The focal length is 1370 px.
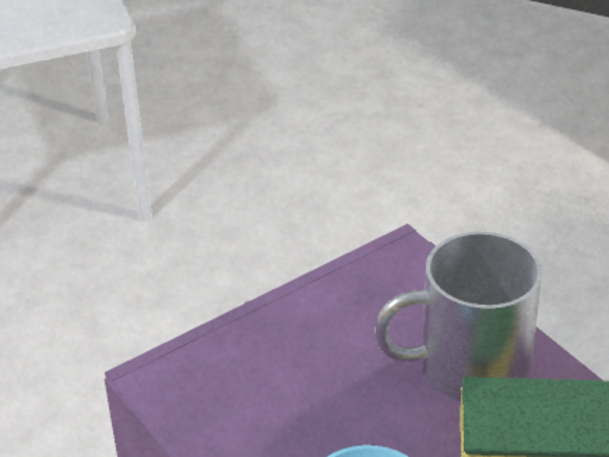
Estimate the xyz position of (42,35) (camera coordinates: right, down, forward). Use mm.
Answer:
(-486, -358, 2563)

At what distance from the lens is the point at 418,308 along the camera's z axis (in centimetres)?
102.5

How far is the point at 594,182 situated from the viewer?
9.620ft

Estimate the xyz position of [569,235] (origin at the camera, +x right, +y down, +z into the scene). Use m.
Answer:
(0.546, 0.014, 2.797)

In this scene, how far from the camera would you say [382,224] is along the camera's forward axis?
2.839 meters

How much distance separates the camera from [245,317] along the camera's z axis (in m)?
1.022

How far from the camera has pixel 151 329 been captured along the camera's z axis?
102.84 inches

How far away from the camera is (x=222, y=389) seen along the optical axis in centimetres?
96.6

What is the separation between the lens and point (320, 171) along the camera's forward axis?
2985 mm

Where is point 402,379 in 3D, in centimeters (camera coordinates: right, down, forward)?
(7.0, 10.7, 96.8)

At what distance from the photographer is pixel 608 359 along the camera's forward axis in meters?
2.517

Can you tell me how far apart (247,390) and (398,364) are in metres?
0.110

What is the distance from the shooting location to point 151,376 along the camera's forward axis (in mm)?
977
